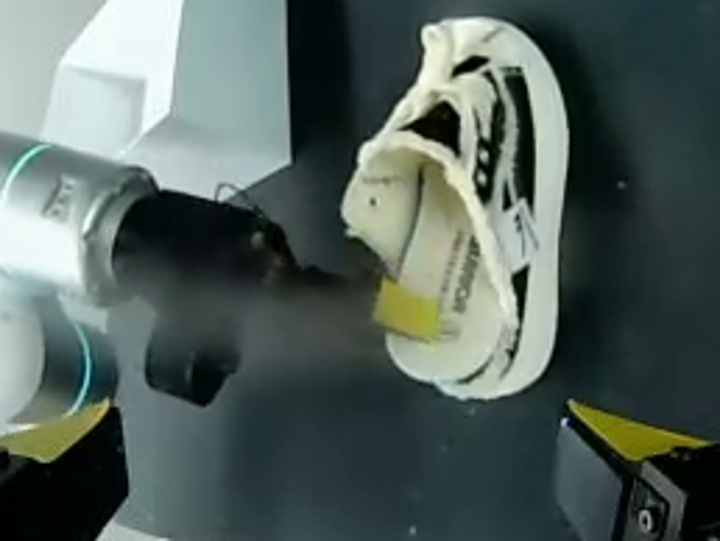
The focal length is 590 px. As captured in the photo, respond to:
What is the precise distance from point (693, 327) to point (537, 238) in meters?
0.110

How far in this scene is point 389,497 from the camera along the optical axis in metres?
0.418

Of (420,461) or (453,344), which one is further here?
(420,461)

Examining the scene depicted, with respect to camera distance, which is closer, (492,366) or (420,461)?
(492,366)

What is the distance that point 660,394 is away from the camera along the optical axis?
11.98 inches

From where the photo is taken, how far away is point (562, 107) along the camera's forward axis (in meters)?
0.368

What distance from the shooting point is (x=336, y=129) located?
53.0 centimetres

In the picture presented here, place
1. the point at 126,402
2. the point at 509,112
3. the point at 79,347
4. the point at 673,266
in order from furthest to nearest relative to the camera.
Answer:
the point at 126,402
the point at 79,347
the point at 509,112
the point at 673,266

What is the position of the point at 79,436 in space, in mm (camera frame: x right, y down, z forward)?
(-50, 31, 96)

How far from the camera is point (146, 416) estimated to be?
2.187ft

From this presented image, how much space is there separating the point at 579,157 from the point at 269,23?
0.387 m

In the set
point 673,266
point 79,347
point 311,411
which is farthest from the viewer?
point 311,411

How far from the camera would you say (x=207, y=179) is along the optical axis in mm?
582

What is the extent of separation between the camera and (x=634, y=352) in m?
0.319

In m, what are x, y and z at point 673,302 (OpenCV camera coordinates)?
(0.182, 0.022, 0.308)

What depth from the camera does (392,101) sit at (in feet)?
1.603

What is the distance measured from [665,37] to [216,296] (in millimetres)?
325

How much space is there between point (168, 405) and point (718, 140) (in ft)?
1.957

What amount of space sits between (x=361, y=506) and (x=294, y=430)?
0.097 metres

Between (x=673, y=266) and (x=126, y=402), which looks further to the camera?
(x=126, y=402)

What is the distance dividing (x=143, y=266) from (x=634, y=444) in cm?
29.3

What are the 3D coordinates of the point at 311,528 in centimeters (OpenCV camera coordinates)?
(-4.0, 21.9, 46.3)

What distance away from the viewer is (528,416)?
0.358 m
